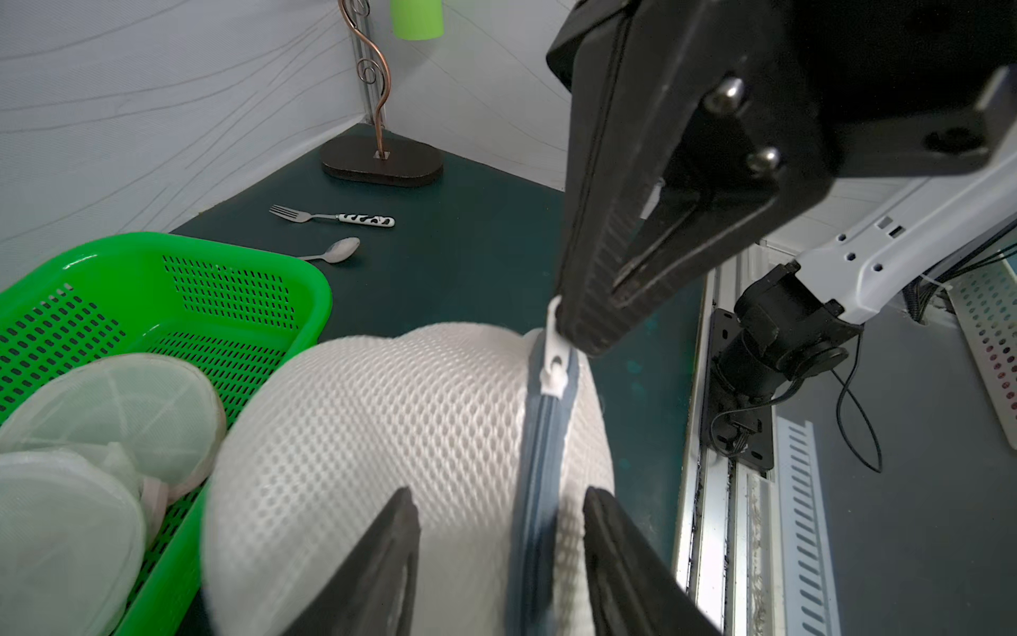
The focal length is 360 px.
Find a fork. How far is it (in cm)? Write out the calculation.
Location: (362, 219)
Endpoints: (270, 212), (394, 225)
Size in pixels = √((394 − 270)² + (225 − 212)²) = 125 px
Real size ≈ 18.7 cm
Depth = focal length × real size ÷ size in pixels = 360 × 18.7 ÷ 125 = 53.9 cm
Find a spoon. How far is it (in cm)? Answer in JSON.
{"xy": [340, 250], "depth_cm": 48.6}
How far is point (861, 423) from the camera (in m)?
0.411
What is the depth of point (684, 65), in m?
0.071
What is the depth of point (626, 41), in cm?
8.4
